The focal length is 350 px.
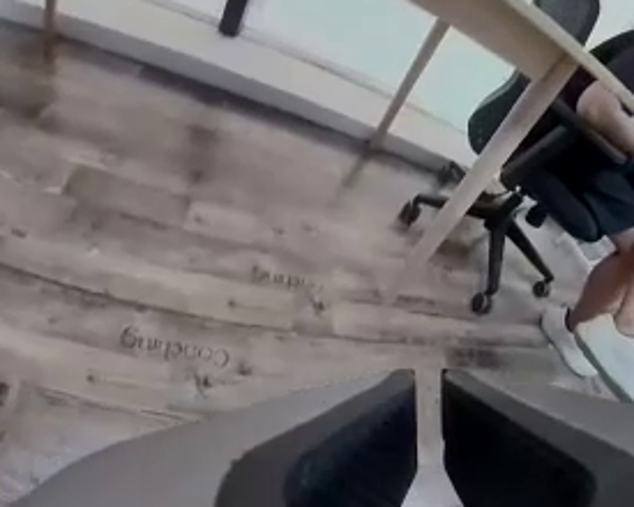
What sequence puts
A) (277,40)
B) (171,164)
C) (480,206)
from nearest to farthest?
(171,164) < (480,206) < (277,40)

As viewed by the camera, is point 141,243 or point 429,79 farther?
point 429,79

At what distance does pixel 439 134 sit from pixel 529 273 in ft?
2.490

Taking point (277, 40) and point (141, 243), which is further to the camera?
point (277, 40)

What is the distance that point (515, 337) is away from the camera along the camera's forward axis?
1.009m

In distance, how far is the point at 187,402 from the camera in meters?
0.647

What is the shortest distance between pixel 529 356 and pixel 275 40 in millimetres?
1580

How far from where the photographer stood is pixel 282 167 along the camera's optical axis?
43.12 inches

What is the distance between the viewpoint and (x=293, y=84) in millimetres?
1256

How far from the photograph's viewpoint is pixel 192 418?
2.078 feet

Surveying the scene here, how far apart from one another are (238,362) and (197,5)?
4.448 ft

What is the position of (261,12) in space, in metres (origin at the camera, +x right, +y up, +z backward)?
(-0.284, 0.971, -1.280)

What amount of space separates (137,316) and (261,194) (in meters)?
0.460

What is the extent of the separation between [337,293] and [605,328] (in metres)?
0.673

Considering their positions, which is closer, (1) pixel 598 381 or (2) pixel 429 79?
(1) pixel 598 381

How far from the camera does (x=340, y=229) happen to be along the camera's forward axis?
102.9 cm

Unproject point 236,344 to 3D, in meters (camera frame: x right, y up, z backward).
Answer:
(-0.168, -0.186, -0.743)

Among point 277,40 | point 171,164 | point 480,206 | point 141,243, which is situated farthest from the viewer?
point 277,40

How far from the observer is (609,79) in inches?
13.49

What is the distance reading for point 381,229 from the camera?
42.94 inches

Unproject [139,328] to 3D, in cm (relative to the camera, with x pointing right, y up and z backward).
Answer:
(-34.7, -14.8, -69.1)

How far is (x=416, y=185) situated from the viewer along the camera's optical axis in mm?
1308

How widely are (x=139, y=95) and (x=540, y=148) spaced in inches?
47.22
